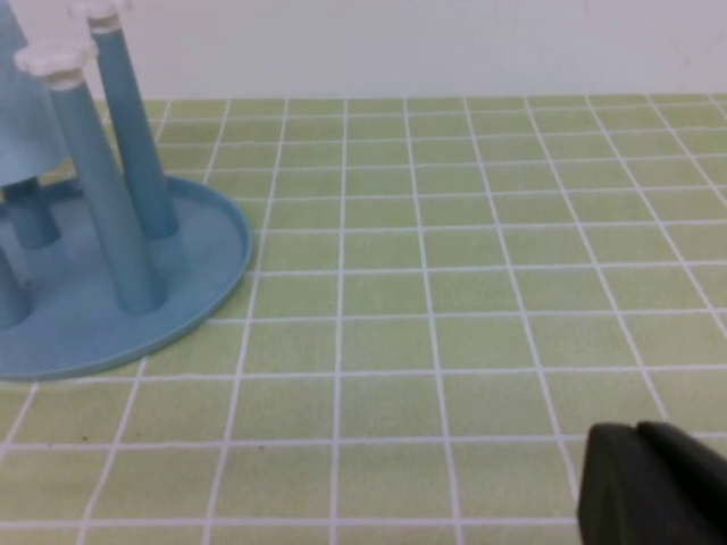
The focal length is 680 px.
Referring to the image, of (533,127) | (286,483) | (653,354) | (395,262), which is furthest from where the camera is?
(533,127)

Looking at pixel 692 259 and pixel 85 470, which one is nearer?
pixel 85 470

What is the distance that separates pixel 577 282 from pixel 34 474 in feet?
0.973

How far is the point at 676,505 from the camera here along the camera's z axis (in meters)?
0.087

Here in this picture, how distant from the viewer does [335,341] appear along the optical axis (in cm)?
36.0

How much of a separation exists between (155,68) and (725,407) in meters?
0.496

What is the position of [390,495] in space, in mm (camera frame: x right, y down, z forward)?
(15, 90, 288)

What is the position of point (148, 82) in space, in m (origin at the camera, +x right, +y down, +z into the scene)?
(-0.178, -0.173, 0.597)

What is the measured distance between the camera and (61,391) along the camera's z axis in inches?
13.21

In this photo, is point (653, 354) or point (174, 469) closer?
point (174, 469)

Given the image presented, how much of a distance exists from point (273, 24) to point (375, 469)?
0.401 meters

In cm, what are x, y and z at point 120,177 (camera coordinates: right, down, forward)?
(-11.2, -5.0, 33.2)

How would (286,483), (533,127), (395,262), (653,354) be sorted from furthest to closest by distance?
(533,127), (395,262), (653,354), (286,483)

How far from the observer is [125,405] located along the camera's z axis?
1.075 ft

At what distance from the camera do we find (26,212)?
16.30 inches

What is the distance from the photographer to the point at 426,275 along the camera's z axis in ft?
1.325

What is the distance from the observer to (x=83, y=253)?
16.57 inches

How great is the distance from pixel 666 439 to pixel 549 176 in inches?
16.14

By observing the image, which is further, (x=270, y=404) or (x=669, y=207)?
(x=669, y=207)

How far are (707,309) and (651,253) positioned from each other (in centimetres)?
5.3

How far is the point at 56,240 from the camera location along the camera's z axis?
432 millimetres

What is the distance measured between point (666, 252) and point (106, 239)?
321mm

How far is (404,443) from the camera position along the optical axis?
30.9cm
